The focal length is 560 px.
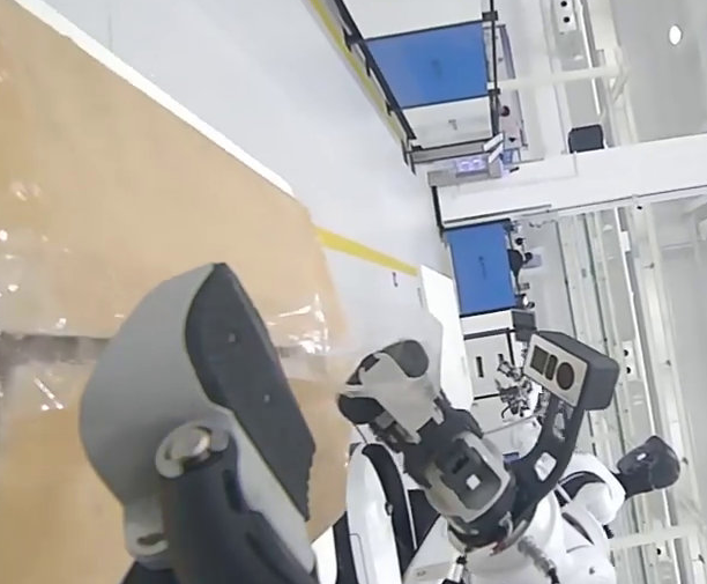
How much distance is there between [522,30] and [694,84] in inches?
87.07

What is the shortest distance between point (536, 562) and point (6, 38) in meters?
0.382

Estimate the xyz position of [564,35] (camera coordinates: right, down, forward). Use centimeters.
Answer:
(248.2, -316.2, 625.8)

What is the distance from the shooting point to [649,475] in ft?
6.104

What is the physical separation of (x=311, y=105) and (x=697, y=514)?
22.389 ft

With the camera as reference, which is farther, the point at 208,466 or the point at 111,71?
the point at 111,71

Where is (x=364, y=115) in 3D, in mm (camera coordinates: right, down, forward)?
(73, -1334, 4249)

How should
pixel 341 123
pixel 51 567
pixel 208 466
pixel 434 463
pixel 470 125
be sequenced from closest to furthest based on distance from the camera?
1. pixel 208 466
2. pixel 51 567
3. pixel 434 463
4. pixel 341 123
5. pixel 470 125

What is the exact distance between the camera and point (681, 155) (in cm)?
534.8

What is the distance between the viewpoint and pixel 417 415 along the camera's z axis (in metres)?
0.339

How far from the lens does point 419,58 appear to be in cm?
437.9

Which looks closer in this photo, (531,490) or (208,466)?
(208,466)

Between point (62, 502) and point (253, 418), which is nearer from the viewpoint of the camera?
point (253, 418)

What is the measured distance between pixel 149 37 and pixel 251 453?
1.959 metres

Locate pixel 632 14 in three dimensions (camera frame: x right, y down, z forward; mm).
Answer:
(3373, -3512, 6170)

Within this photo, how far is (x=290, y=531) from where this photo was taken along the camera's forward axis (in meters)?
0.088

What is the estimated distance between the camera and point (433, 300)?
2013 mm

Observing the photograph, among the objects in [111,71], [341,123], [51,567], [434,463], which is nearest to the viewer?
[51,567]

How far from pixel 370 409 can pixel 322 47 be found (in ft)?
11.495

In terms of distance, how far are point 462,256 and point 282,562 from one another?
22.308 feet

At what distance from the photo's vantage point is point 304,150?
9.614 feet

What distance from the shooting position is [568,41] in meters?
6.278

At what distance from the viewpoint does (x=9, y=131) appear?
0.198 meters
